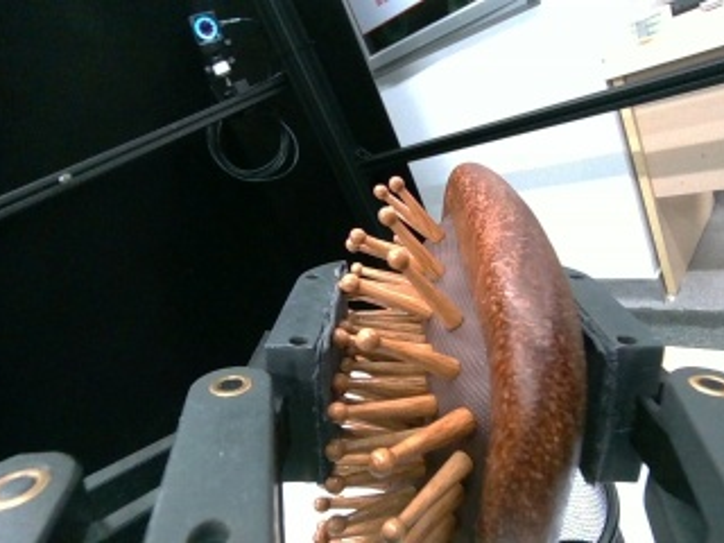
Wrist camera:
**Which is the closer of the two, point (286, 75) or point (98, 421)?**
point (98, 421)

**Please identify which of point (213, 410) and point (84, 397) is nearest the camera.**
point (213, 410)

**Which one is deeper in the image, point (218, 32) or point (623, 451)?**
point (218, 32)

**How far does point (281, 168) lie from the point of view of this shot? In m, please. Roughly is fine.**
1.5 meters

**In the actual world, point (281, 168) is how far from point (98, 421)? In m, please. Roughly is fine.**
0.8 meters

